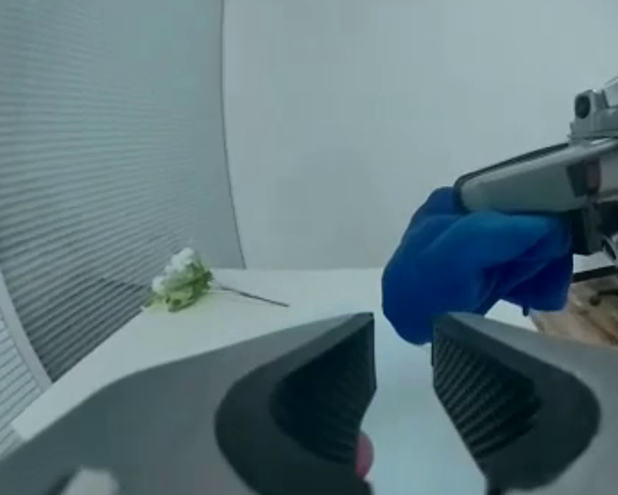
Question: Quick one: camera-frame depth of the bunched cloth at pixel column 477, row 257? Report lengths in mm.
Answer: Approximately 112 millimeters

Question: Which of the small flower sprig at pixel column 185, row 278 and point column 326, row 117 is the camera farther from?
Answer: Point column 326, row 117

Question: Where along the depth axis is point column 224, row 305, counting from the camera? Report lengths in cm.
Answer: Approximately 62.9 centimeters

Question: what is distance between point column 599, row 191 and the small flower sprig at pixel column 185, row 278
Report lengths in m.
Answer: Approximately 0.682 meters

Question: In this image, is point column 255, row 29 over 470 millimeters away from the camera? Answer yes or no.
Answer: Yes

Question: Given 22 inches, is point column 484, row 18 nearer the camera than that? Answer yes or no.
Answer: No

